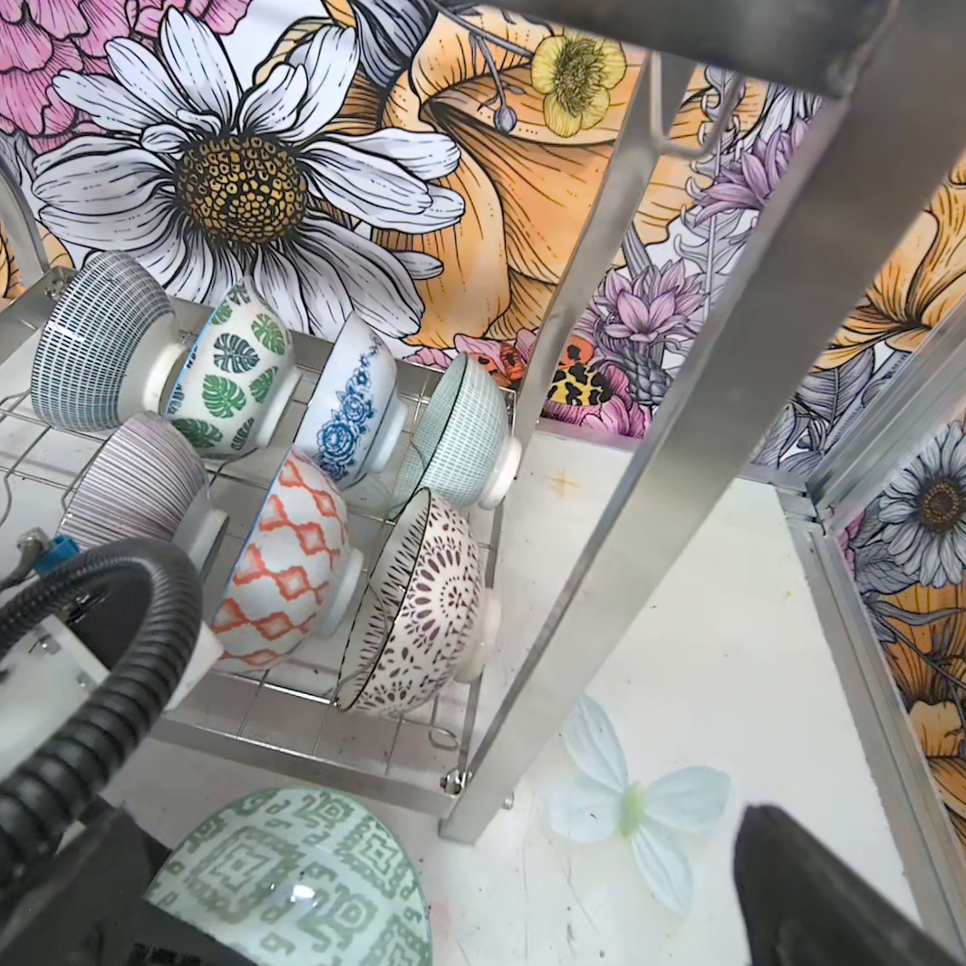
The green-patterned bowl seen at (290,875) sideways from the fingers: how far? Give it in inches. The left/right gap between the gripper fingers and the green-patterned bowl seen at (290,875) measures 2.4 inches left.
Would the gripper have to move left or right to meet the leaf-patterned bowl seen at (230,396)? In the photo, the leaf-patterned bowl seen at (230,396) is found to the left of the gripper.
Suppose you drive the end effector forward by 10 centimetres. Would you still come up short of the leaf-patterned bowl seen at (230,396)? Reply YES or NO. YES
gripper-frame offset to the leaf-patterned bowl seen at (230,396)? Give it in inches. In the end effector's own frame, reaching the leaf-patterned bowl seen at (230,396) takes a move of 4.6 inches left, 1.0 inches down and 11.0 inches forward.
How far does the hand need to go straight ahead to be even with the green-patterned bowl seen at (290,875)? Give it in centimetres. The approach depth from the fingertips to the green-patterned bowl seen at (290,875) is about 10.2 centimetres.
